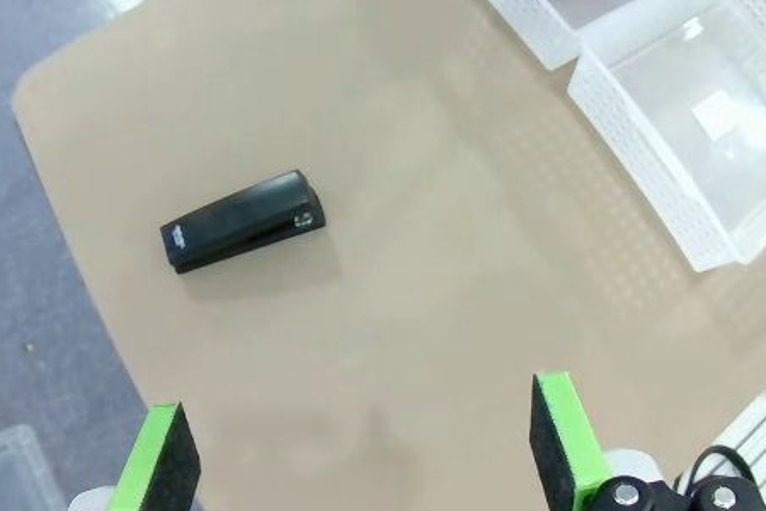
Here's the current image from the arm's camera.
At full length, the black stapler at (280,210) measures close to 114 mm.
